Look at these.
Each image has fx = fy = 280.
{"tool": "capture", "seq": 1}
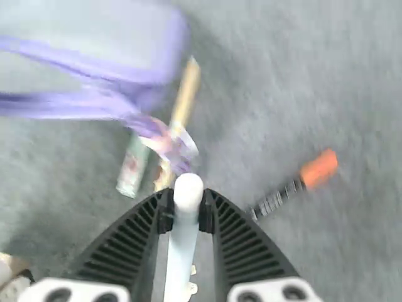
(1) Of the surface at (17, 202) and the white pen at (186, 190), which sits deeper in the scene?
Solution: surface at (17, 202)
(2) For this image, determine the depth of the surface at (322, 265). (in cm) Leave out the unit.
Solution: 28
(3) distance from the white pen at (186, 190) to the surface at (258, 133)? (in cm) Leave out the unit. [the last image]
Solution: 20
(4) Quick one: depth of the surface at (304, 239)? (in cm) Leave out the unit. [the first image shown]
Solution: 28
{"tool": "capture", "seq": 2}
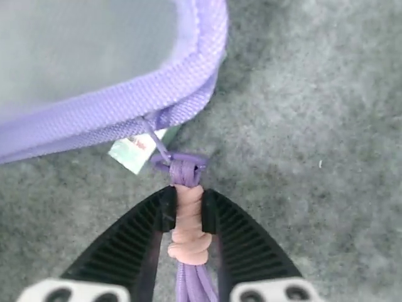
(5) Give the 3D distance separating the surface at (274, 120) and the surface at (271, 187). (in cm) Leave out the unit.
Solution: 3
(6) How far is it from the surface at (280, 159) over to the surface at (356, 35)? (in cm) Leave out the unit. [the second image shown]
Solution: 6
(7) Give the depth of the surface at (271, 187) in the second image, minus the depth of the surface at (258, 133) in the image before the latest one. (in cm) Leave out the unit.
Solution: -17
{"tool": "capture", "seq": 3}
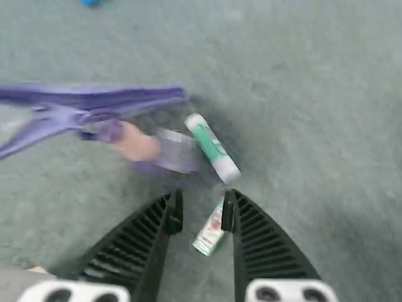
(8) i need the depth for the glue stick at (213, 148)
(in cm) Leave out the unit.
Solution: 30
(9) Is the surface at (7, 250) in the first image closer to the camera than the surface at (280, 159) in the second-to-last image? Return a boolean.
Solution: false
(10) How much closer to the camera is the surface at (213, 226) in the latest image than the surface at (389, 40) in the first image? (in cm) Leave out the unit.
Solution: 7
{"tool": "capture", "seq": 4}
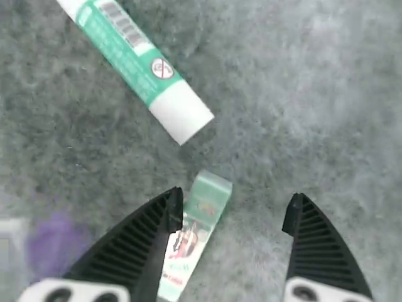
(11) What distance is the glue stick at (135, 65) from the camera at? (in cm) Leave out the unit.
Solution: 12
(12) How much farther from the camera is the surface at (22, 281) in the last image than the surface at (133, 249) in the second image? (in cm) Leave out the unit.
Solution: 6
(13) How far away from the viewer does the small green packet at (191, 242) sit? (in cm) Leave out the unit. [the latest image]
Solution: 13
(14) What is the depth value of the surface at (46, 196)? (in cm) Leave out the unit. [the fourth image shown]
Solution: 15
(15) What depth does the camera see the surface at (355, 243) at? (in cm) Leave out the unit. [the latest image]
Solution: 14
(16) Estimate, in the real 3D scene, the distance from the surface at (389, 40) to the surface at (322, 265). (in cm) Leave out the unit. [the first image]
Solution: 25
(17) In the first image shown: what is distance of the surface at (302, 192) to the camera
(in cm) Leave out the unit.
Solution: 29
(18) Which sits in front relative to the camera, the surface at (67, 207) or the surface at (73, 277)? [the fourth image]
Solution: surface at (73, 277)
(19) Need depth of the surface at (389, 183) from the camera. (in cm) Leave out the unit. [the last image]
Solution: 13
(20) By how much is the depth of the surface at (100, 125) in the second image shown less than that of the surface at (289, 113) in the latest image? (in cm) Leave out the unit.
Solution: 5
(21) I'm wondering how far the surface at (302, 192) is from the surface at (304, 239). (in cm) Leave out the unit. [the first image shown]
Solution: 5
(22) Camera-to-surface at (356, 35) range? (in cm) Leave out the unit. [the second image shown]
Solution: 12
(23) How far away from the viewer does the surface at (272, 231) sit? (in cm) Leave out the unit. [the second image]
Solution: 13
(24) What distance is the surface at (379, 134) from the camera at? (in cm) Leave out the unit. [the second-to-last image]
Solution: 30
